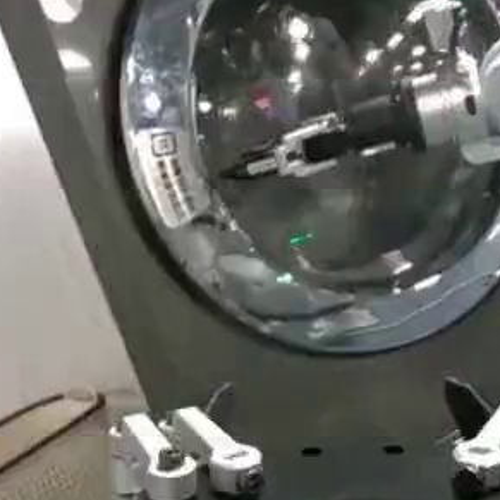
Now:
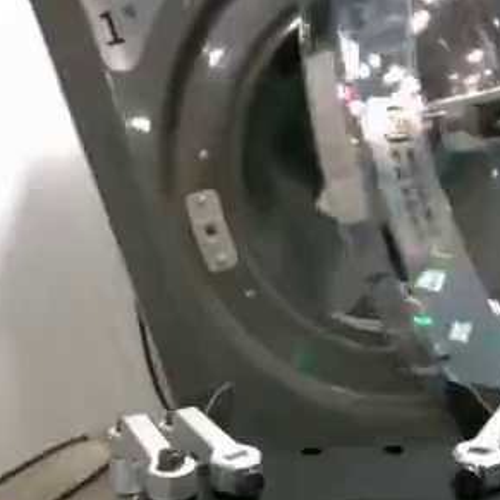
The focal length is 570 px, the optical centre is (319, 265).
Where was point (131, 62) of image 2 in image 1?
[73, 14]
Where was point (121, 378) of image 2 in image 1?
[98, 341]
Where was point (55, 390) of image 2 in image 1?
[33, 352]
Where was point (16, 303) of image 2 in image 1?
out of view
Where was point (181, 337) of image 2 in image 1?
[128, 285]
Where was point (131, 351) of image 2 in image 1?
[108, 314]
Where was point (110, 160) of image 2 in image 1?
[55, 112]
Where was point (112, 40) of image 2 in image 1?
out of view
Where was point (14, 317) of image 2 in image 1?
out of view
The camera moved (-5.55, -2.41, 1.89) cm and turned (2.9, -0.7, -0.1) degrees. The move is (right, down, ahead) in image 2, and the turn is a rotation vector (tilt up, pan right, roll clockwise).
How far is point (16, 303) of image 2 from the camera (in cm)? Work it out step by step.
Same point in image 1: out of view, so can't triangulate
Depth by eye ≈ 154.6 cm
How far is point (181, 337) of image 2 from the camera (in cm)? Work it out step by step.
Same point in image 1: (128, 285)
Lens distortion: small
Without the rotation = (128, 285) rotated by (-2.9, 0.7, 0.1) degrees = (135, 313)
Shift in x = 135 - 181 = -46 px
Pixels from centre = 135 - 319 = -184 px
Depth = (focal length × move right - pixels from centre × move ahead) / shift = (570 × (-5.55) - (-184) × 1.89) / (-46) = (-3163.5 - (-347.76)) / (-46) = -2815.74 / (-46) = 61.2 cm
